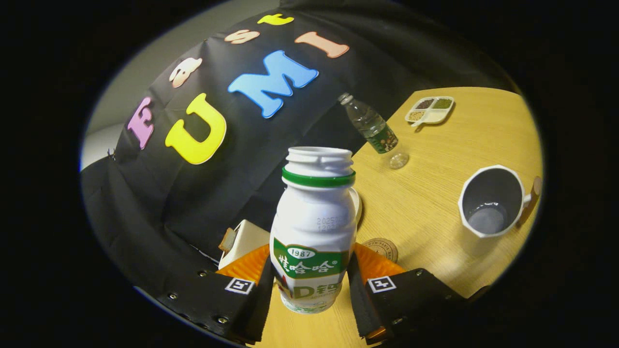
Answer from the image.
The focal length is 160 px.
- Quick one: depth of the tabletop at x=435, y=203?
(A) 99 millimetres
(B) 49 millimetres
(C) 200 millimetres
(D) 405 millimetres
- (C) 200 millimetres
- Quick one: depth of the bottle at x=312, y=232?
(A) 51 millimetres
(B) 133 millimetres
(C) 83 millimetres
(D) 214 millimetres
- (C) 83 millimetres
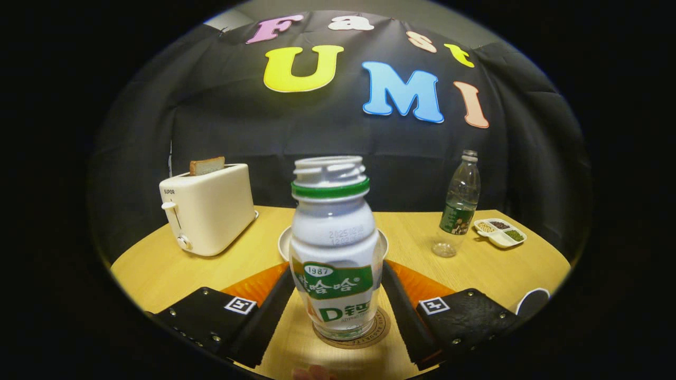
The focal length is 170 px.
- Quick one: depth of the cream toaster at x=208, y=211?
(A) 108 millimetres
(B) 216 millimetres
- (B) 216 millimetres
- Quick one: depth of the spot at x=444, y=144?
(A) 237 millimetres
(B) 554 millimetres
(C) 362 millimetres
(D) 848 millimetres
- (B) 554 millimetres
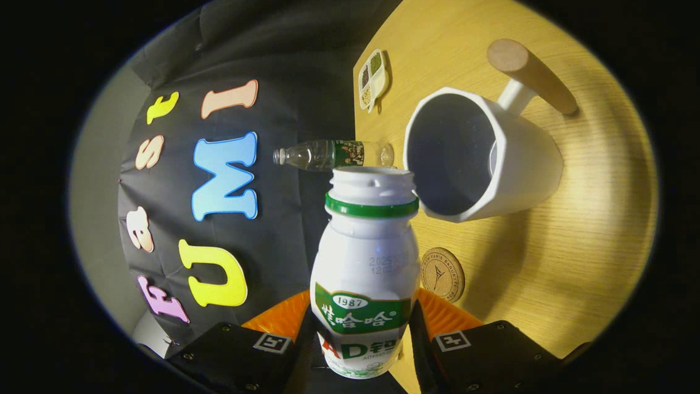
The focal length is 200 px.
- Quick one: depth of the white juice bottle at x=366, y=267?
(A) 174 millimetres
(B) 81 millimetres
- (B) 81 millimetres
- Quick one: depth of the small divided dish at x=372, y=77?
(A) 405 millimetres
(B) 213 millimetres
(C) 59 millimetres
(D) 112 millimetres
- (A) 405 millimetres
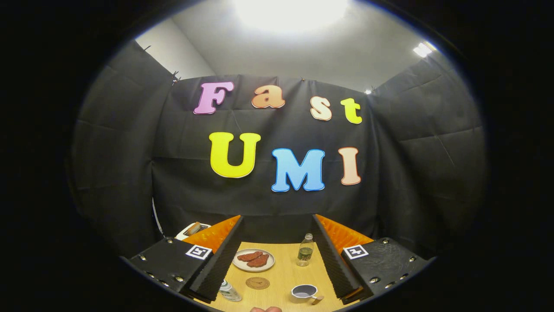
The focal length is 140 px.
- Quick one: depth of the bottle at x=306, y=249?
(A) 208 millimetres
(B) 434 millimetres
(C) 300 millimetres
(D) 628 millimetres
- (B) 434 millimetres
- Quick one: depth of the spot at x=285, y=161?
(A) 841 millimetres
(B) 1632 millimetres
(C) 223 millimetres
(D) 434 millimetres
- (A) 841 millimetres
